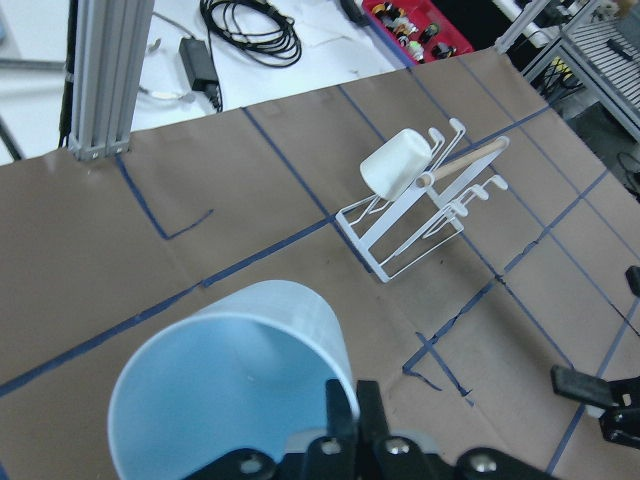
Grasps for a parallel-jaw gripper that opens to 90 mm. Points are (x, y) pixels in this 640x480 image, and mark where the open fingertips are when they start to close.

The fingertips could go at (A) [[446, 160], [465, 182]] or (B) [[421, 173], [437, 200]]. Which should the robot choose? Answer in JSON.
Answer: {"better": "A", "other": "off_balance"}

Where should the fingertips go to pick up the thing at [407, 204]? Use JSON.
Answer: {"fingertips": [[435, 164], [452, 190]]}

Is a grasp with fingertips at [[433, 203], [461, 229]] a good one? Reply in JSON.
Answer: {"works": true}

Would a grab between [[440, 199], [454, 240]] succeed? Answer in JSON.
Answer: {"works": true}

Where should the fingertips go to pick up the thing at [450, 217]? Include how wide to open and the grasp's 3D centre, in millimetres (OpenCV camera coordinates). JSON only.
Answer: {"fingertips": [[438, 203], [461, 229]], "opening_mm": 48, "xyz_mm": [177, -36, 643]}

